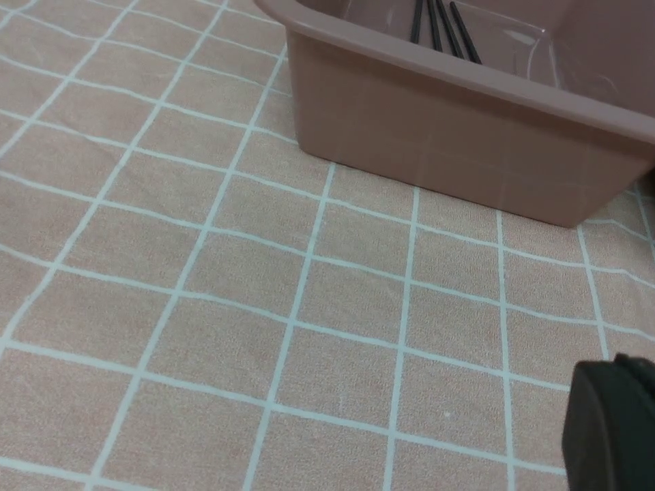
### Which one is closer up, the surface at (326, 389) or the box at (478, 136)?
surface at (326, 389)

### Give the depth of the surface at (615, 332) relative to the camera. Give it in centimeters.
28.4

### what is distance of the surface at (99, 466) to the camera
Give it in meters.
0.199

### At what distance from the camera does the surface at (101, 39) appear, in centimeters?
35.4

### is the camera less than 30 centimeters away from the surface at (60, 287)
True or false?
True.

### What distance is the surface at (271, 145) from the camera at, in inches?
12.7

